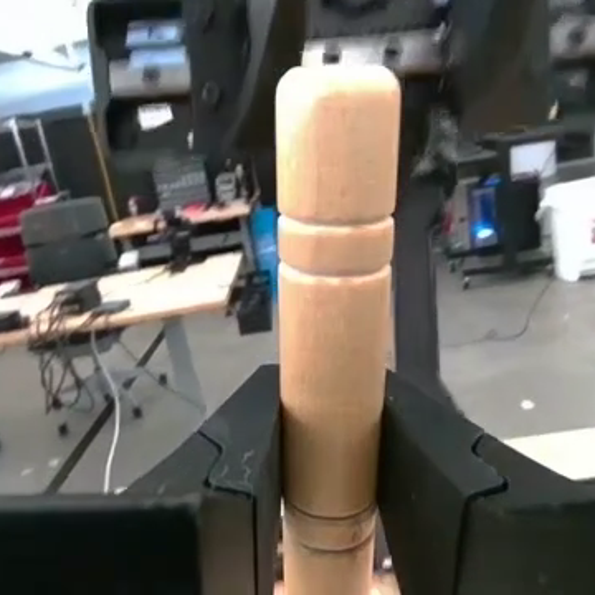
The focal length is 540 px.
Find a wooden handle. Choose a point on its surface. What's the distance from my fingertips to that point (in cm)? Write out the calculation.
Where the fingertips would meet: at (326, 396), depth: about 11.0 cm
Wooden handle: at (336, 99), depth: about 6.9 cm
Forward = object depth - fingertip depth = 6.9 - 11.0 = -4.1 cm
Right of the fingertips: about -0.2 cm
Down from the fingertips: about -4.5 cm
Distance = sqrt(forward^2 + right^2 + down^2) = sqrt((-4.1)^2 + (-0.2)^2 + (-4.5)^2) = 6.1 cm
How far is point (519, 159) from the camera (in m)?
3.767
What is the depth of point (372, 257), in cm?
7.7
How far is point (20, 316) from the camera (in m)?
1.915
